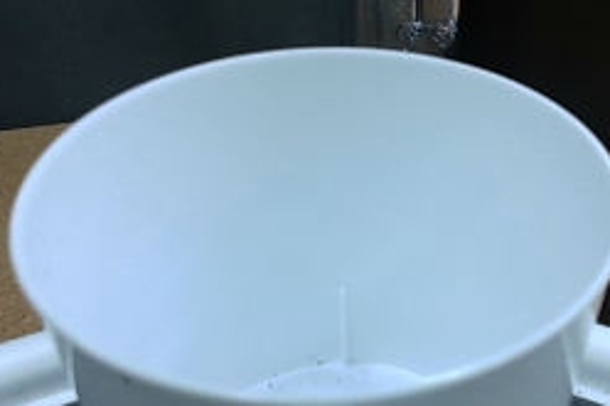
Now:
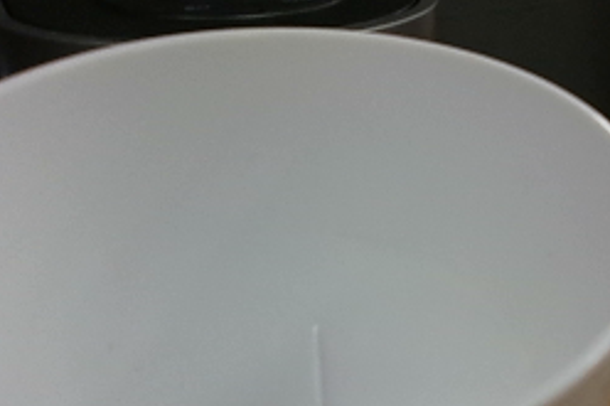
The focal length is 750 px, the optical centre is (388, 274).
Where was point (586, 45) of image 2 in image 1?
out of view
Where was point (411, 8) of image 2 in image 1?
out of view
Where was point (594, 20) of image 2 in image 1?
out of view
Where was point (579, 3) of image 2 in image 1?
out of view
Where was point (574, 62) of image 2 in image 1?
out of view
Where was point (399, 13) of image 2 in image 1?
out of view
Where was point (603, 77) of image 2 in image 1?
out of view
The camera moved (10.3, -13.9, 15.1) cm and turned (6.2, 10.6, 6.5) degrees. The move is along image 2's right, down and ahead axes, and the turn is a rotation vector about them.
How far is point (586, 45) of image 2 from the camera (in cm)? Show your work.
Same point in image 1: out of view, so can't triangulate
Estimated depth ≈ 77.7 cm
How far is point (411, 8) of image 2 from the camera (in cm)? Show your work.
Same point in image 1: out of view, so can't triangulate
Estimated depth ≈ 19.3 cm
